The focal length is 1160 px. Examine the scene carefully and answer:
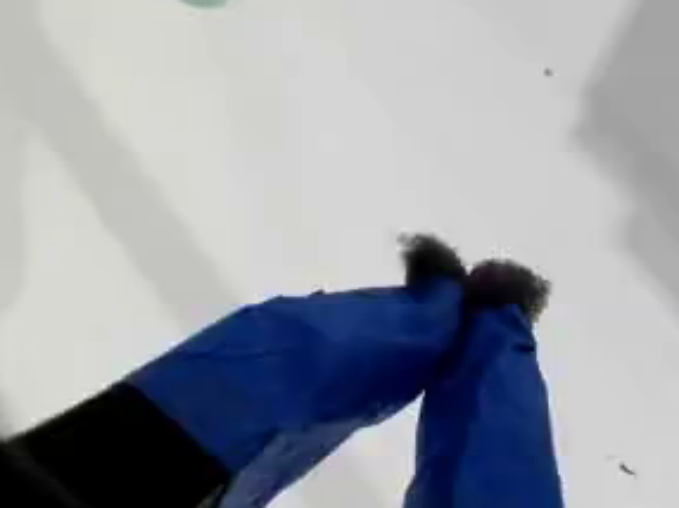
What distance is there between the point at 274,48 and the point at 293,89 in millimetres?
10

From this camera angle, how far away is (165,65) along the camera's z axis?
31.3cm

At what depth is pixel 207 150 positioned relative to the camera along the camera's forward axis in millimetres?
307

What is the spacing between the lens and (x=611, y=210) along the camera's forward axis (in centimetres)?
22.4

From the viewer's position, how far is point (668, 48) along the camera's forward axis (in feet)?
0.683

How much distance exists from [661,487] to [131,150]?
178 mm

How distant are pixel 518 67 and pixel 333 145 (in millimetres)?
56

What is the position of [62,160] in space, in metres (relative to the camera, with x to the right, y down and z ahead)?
(-0.083, -0.027, 0.367)

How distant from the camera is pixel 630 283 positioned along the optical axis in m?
0.225

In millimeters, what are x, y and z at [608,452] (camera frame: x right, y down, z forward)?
(57, 41, 238)

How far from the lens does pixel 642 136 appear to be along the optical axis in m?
0.216

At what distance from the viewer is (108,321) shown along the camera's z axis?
373mm

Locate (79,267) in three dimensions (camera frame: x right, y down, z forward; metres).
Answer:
(-0.081, 0.005, 0.378)

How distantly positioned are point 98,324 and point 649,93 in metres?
0.220

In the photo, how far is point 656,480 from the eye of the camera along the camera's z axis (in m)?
0.232

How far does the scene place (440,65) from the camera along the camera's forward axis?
244mm
